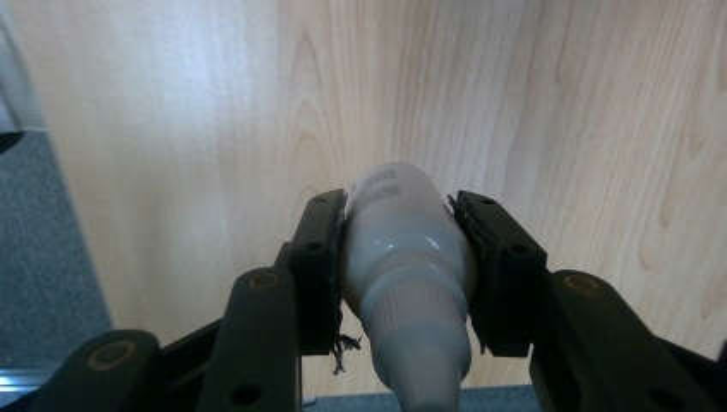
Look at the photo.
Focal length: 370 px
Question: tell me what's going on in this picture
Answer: a black gripper is holding a small white bottle with a ribbed cap over a light wood-grain surface, with some blue-grey carpet visible at the edges.

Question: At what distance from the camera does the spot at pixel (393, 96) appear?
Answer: 18.7 centimeters

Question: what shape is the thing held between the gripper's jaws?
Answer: roughly cylindrical with a tapered tip

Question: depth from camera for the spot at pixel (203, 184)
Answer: 19.8 centimeters

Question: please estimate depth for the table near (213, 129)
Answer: 18.6 centimeters

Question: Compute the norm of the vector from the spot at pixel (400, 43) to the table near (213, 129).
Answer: 10.1 centimeters

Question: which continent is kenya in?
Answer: kenya is in africa.

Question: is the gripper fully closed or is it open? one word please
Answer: open

